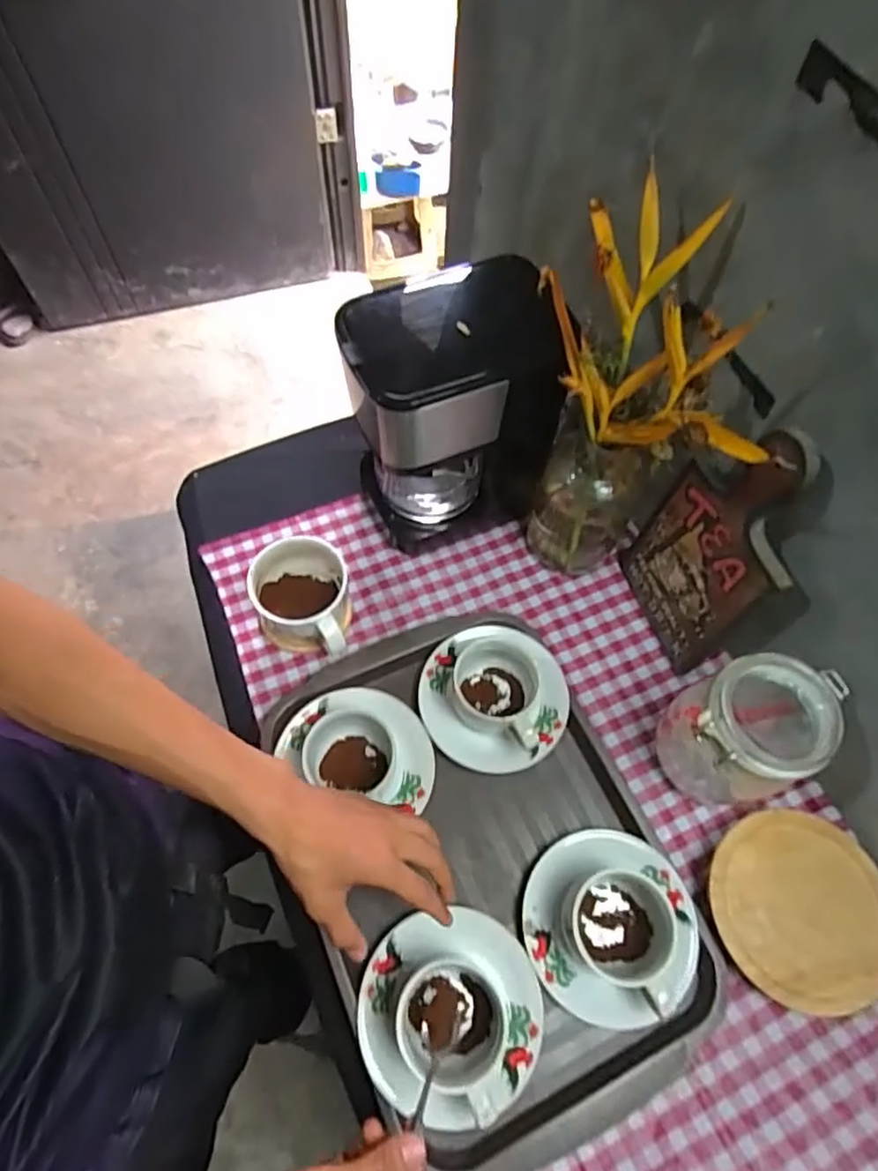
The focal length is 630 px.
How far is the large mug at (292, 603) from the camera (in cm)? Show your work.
Opposite edges: (298, 535), (298, 653)
Actual size: about 12.2 cm
Apparent size = 653 - 535 = 118 px
Distance from the camera = focal length * actual size / apparent size = 630 * 12.2 / 118 = 65.1 cm
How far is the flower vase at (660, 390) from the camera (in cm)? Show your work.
Opposite edges: (650, 164), (629, 522)
Actual size: about 33.8 cm
Apparent size = sqrt((650 - 629)^2 + (522 - 164)^2) = 359 px
Distance from the camera = focal length * actual size / apparent size = 630 * 33.8 / 359 = 59.3 cm
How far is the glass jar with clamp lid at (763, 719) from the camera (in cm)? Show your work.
Opposite edges: (655, 729), (844, 729)
Actual size: about 16.7 cm
Apparent size = 844 - 655 = 189 px
Distance from the camera = focal length * actual size / apparent size = 630 * 16.7 / 189 = 55.7 cm
